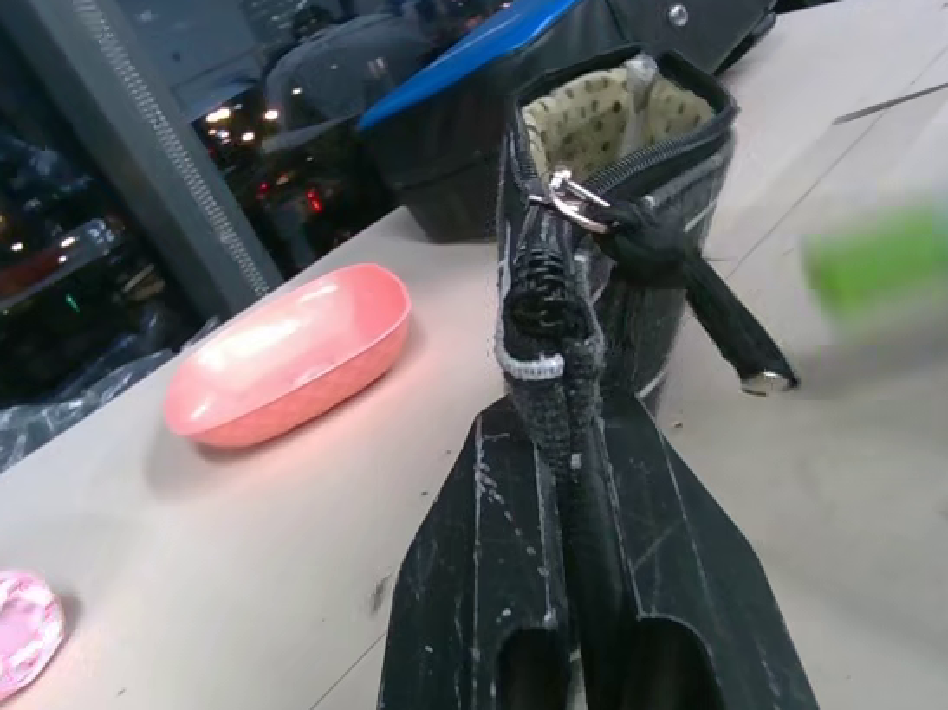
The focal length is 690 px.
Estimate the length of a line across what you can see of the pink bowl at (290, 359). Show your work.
Real size ≈ 14.6 cm
Edges: (166, 422), (410, 300)
Size in the image = sqrt((410 - 166)^2 + (422 - 300)^2) = 273 px
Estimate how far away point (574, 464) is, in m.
0.07
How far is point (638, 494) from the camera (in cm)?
6.6
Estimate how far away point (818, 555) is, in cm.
18.5
